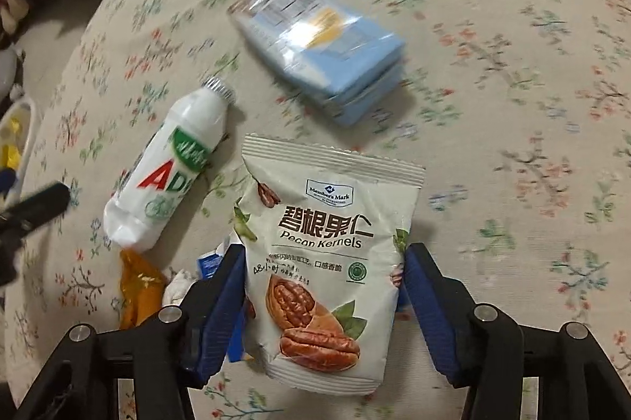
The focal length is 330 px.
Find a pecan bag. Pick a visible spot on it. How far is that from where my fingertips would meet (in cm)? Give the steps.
Where the fingertips would meet: pixel (331, 258), depth ≈ 12.9 cm
Pecan bag: pixel (324, 219), depth ≈ 11.7 cm
Ahead = object depth − fingertip depth = 11.7 − 12.9 = -1.2 cm
Right of the fingertips ≈ -0.2 cm
Down from the fingertips ≈ -1.8 cm
Distance = √(ahead² + right² + down²) = √((-1.2)² + (-0.2)² + (-1.8)²) = 2.2 cm
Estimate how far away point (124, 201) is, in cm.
16.2
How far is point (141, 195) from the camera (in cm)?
16.1
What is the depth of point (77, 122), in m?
0.233
